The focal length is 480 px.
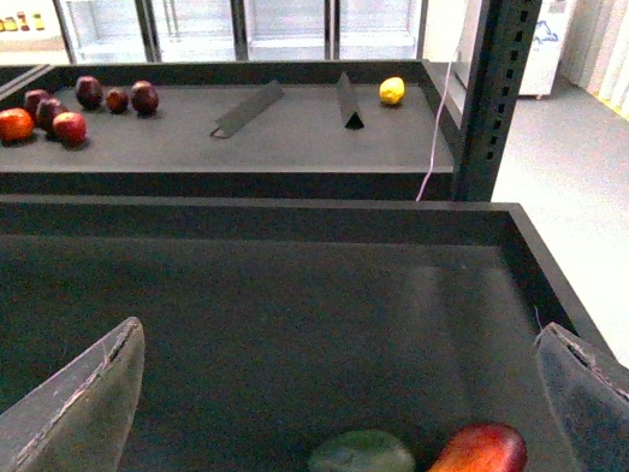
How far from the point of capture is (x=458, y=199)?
848 mm

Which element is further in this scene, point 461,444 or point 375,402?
point 375,402

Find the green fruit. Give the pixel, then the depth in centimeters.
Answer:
(360, 460), 46.3 centimeters

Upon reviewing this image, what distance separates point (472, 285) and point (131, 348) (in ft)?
2.326

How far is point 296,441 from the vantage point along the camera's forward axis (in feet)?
1.700

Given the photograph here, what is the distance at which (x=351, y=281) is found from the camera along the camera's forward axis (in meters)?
0.748

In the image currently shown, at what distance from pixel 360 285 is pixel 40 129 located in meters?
1.043

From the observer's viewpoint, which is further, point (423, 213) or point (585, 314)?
point (423, 213)

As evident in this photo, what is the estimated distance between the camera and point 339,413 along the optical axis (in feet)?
1.802

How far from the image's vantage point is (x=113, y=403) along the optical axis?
0.084 m

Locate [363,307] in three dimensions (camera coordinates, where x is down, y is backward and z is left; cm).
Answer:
(10.4, -70.0, -7.1)

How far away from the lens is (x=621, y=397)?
0.078 m

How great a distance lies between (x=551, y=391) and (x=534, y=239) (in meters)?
0.704

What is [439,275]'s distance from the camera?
30.05 inches

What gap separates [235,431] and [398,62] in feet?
4.219

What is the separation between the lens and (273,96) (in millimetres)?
1433

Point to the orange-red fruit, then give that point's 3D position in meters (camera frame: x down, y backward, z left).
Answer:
(472, 467), at (0.218, -0.455, -0.148)

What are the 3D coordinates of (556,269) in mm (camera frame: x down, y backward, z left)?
(47, -684, -342)

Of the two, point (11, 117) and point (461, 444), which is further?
point (11, 117)
